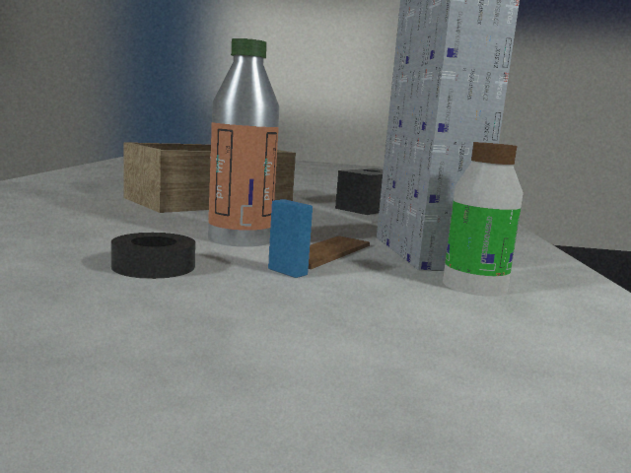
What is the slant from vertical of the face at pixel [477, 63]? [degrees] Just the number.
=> 0
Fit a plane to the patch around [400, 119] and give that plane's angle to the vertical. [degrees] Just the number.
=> 0
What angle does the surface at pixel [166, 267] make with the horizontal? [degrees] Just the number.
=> 90
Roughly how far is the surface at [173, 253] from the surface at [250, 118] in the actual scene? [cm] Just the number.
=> 14.2
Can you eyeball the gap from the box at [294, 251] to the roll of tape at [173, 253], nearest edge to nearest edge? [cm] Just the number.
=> 5.4
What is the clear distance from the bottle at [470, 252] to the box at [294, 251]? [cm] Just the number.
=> 10.3
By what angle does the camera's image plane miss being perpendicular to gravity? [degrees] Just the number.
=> 77
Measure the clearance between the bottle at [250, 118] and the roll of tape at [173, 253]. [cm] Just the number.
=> 5.8
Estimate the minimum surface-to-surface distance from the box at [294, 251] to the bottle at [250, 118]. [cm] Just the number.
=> 6.3
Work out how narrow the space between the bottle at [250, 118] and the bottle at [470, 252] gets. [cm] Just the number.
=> 16.0
